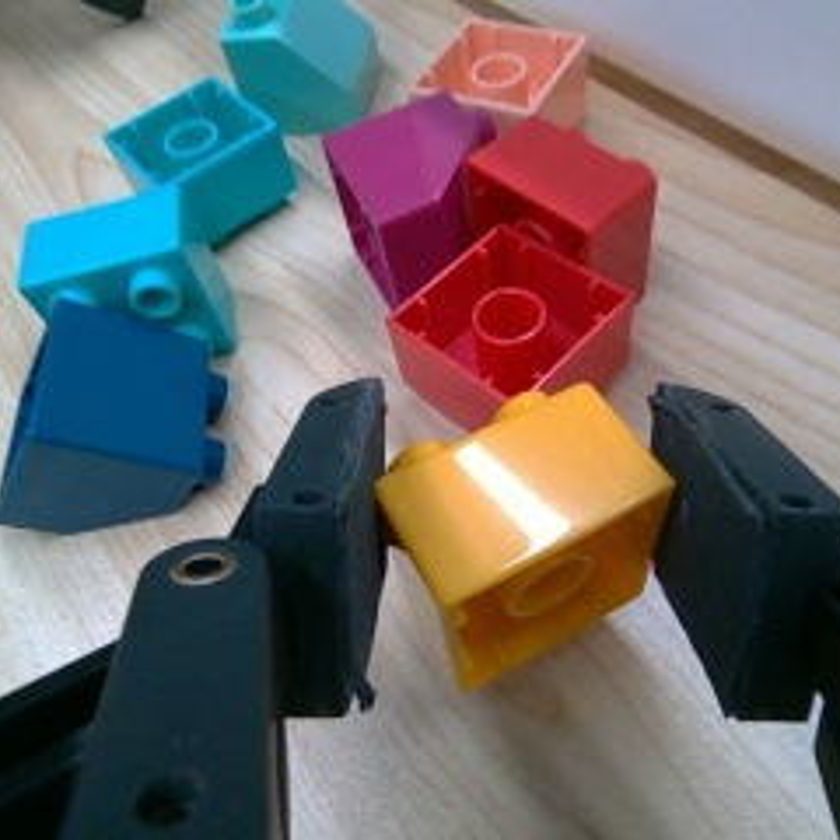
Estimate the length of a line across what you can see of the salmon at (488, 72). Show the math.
Physical size ≈ 3.6 cm
Opposite edges: (432, 64), (584, 87)
Size in pixels = √((584 − 432)² + (87 − 64)²) = 154 px
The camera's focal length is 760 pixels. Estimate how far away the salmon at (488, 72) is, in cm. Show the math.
Depth = focal length × physical size ÷ size in pixels = 760 × 3.6 ÷ 154 = 17.8 cm
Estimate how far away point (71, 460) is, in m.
0.13
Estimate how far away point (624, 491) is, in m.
0.09
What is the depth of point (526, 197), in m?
0.14
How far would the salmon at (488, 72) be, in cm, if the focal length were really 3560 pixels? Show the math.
Depth = focal length × physical size ÷ size in pixels = 3560 × 3.6 ÷ 154 = 83.2 cm
